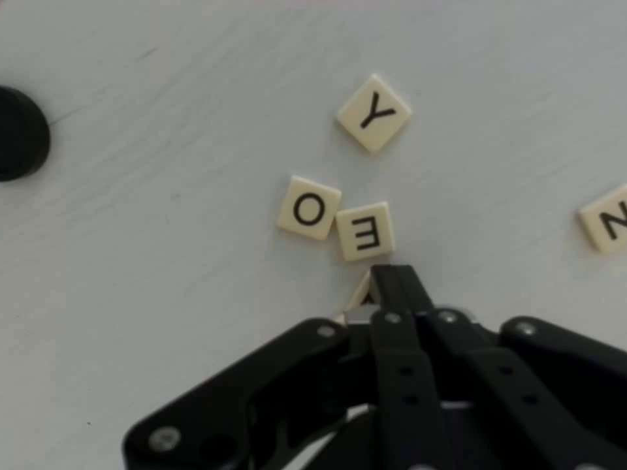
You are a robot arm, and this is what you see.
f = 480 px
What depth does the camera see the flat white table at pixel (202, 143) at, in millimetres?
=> about 162 millimetres
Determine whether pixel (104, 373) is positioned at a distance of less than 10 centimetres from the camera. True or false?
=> false
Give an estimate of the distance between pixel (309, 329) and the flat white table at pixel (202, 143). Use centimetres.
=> about 7.9 centimetres
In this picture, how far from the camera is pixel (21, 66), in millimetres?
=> about 156 millimetres
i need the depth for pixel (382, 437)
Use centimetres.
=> about 7.7 centimetres
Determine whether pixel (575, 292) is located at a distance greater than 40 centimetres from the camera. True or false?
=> false
